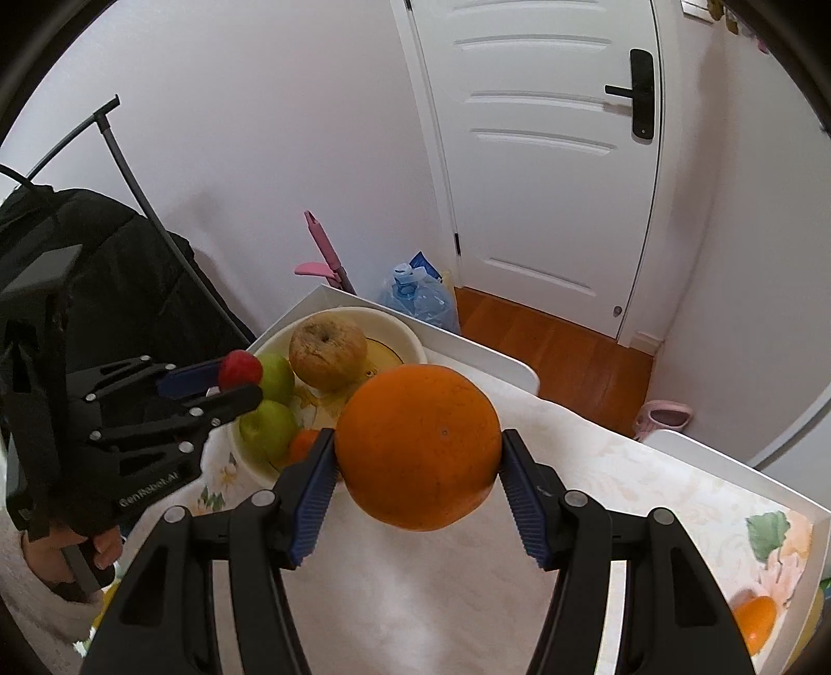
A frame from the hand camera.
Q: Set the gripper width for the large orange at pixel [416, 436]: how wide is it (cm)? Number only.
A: 5.8
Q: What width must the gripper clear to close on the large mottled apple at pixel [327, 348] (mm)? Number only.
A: 68
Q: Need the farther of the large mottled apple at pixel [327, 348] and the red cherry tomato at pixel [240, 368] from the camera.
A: large mottled apple
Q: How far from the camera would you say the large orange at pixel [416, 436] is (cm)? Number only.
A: 9.7
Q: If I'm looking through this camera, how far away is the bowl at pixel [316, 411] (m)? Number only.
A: 0.290
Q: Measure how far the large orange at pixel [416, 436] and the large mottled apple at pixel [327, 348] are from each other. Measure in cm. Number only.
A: 18.3
